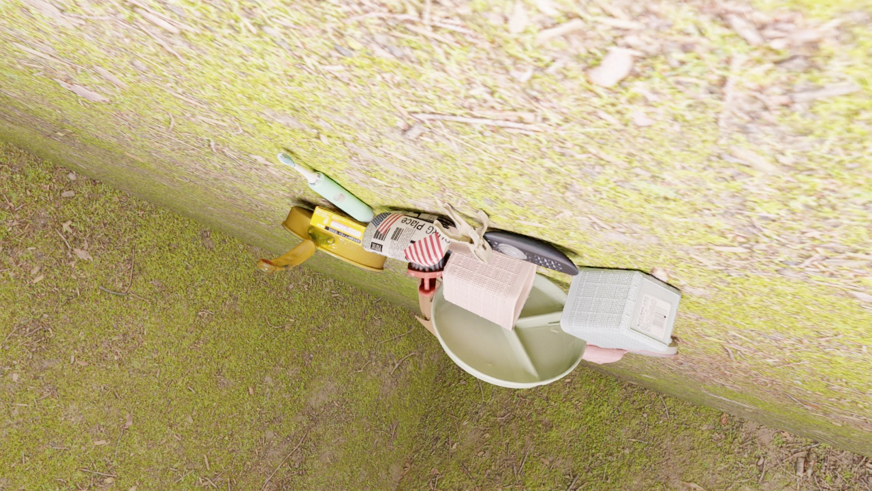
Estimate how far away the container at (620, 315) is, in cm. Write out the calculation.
Edge pixels: (562, 312), (677, 311)
Physical span ≈ 14.4 cm
Apparent span = √((677 - 562)² + (312 - 311)²) = 115 px
Focal length ≈ 630 px
Distance from the camera = focal length × physical span / apparent span = 630 × 14.4 / 115 = 78.9 cm
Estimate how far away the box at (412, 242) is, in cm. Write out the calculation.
Edge pixels: (366, 227), (449, 248)
Physical span ≈ 11.7 cm
Apparent span = √((449 - 366)² + (248 - 227)²) = 86 px
Distance from the camera = focal length × physical span / apparent span = 630 × 11.7 / 86 = 85.7 cm
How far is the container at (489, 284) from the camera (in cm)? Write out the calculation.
Edge pixels: (446, 263), (527, 299)
Physical span ≈ 12.3 cm
Apparent span = √((527 - 446)² + (299 - 263)²) = 89 px
Distance from the camera = focal length × physical span / apparent span = 630 × 12.3 / 89 = 87.1 cm
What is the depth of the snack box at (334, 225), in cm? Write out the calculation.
Edge pixels: (312, 214), (363, 234)
Physical span ≈ 8.7 cm
Apparent span = √((363 - 312)² + (234 - 214)²) = 55 px
Distance from the camera = focal length × physical span / apparent span = 630 × 8.7 / 55 = 99.7 cm
